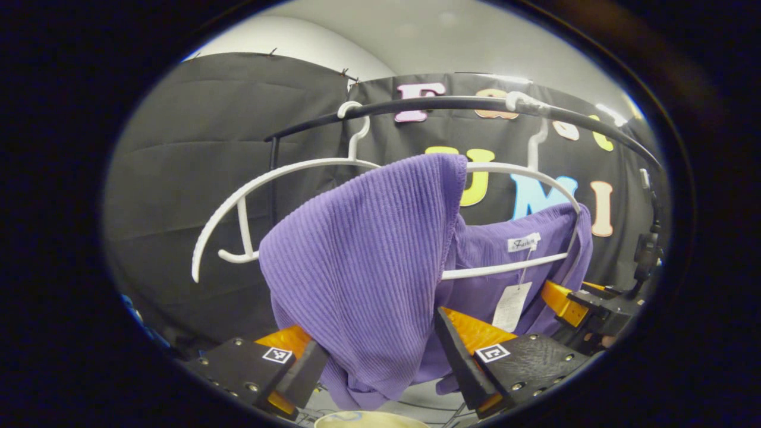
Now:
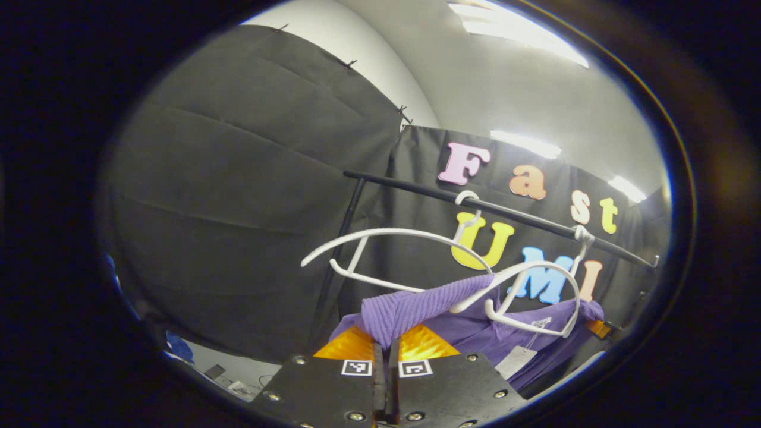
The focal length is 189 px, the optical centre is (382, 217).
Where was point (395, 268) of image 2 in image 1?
hidden
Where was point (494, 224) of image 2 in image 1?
[469, 152]
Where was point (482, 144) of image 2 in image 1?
[433, 80]
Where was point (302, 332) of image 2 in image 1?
hidden
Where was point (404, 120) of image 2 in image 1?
[350, 80]
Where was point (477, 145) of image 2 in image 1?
[428, 82]
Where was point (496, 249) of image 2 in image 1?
[480, 179]
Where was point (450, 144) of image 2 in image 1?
[400, 87]
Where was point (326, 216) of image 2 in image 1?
[292, 190]
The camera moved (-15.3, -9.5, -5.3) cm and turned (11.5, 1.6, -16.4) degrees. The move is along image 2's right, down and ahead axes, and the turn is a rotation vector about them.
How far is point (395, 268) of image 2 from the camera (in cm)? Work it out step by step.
In image 1: hidden, so can't triangulate
Estimated depth ≈ 94.8 cm
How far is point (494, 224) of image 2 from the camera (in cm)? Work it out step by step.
In image 1: (469, 152)
Lens distortion: too large to triangulate
Estimated depth ≈ 87.5 cm
